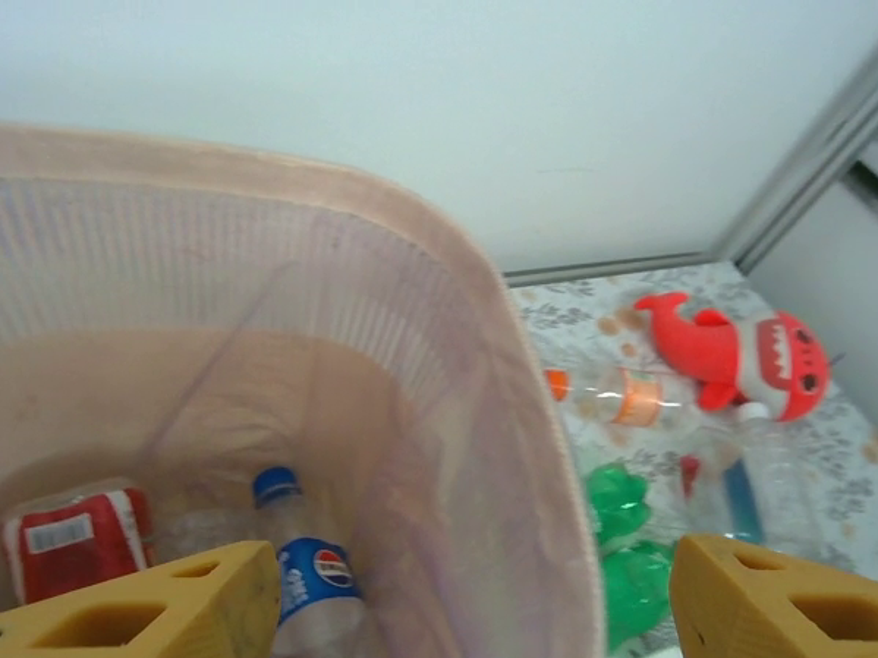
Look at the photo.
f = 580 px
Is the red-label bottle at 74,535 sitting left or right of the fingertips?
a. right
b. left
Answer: b.
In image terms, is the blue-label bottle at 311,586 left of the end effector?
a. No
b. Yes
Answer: b.
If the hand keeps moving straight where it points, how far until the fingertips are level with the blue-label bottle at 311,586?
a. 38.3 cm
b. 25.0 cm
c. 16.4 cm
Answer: c.
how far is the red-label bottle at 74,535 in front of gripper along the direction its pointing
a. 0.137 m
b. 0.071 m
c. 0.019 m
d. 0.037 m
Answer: a.
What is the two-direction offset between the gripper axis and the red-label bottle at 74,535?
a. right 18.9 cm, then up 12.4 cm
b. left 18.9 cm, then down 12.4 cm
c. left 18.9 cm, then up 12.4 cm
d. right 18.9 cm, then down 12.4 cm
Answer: b.
